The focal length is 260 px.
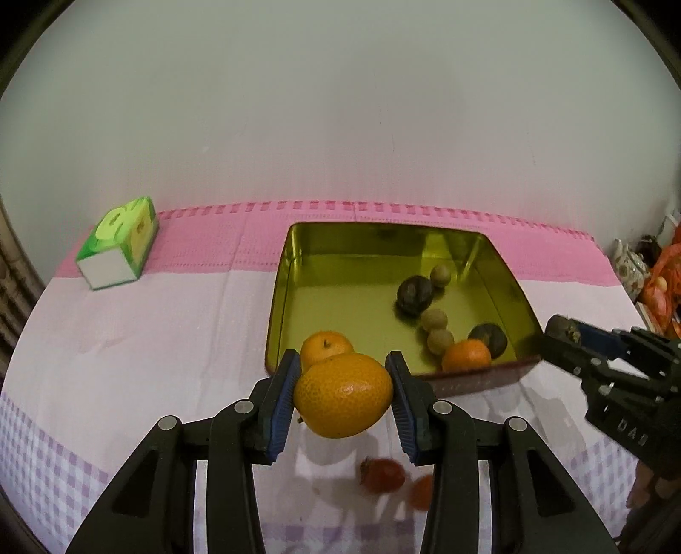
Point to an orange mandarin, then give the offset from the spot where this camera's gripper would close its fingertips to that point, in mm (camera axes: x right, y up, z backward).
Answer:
(343, 394), offset (1, -3, 44)

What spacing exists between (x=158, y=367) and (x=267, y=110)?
0.344 metres

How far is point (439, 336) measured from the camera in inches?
8.43

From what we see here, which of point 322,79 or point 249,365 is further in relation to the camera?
point 322,79

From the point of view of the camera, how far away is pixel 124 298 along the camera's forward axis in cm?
24.6

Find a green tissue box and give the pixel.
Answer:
(117, 243)

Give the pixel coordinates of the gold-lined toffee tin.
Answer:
[294, 260]

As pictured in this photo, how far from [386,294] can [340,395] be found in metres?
0.195

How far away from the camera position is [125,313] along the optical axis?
0.758ft

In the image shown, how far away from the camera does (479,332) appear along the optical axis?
0.213 m

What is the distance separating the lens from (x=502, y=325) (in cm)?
24.7

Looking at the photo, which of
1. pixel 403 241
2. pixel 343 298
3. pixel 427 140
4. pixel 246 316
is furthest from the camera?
pixel 427 140

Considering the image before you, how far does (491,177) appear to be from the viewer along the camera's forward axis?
36.3cm

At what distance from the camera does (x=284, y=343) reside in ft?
0.740

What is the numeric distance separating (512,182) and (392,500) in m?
0.488

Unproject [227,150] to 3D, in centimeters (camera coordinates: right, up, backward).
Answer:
(-17.1, 20.7, -32.8)

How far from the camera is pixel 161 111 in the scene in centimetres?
26.0

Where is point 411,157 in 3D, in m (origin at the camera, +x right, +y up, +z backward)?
(0.105, 0.196, -0.349)

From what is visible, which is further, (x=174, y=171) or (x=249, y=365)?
(x=174, y=171)

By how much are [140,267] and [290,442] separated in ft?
0.965
